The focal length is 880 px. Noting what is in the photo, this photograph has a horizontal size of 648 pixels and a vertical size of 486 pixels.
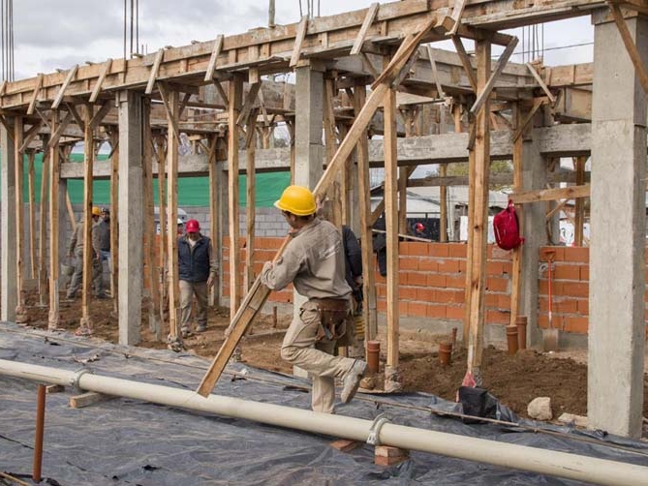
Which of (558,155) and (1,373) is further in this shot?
(558,155)

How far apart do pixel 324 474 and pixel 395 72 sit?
3.59 metres

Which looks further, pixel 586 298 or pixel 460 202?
pixel 460 202

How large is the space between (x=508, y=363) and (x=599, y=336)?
10.8 ft

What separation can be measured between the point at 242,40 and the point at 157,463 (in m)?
5.79

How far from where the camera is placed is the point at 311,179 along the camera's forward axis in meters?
9.55

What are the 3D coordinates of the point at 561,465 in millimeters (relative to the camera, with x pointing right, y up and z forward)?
(1234, -1156, 4563)

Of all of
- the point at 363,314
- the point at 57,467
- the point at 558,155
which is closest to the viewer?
the point at 57,467

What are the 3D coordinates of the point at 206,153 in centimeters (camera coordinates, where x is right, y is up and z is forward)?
(-238, 182, 1781)

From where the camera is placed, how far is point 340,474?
215 inches

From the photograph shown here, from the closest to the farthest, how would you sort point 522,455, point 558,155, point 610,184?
point 522,455 → point 610,184 → point 558,155

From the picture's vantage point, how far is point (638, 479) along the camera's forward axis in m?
4.27

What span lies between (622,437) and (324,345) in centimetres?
230

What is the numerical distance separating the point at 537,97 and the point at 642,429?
5725mm

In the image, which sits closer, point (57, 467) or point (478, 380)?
point (57, 467)

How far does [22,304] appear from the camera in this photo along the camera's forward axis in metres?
15.1

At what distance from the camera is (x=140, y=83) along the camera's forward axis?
11.5 meters

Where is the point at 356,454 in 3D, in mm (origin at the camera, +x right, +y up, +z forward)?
(219, -1410, 5844)

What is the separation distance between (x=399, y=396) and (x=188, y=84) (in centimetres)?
585

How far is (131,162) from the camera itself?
39.4 feet

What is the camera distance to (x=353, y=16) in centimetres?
888

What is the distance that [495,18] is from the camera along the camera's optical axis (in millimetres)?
7548

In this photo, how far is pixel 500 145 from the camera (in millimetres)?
12587
